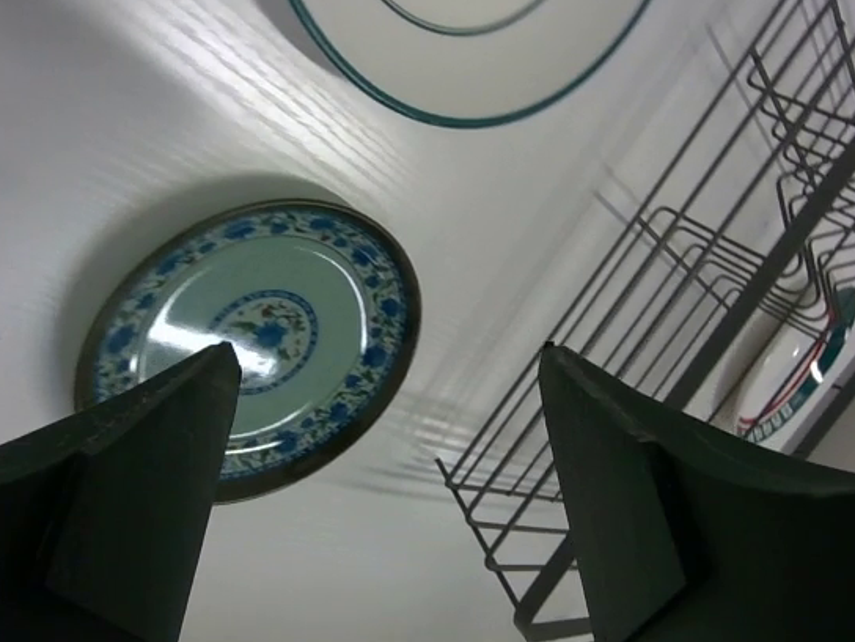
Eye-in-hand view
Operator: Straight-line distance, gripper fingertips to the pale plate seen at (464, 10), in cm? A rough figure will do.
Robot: 16 centimetres
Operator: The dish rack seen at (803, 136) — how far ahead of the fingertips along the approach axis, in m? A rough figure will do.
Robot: 0.28 metres
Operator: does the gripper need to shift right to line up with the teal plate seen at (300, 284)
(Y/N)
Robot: N
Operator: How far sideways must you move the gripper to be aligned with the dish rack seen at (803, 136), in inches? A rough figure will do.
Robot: 12 inches to the right
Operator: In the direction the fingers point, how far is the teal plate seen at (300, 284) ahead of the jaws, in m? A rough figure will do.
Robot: 0.09 metres
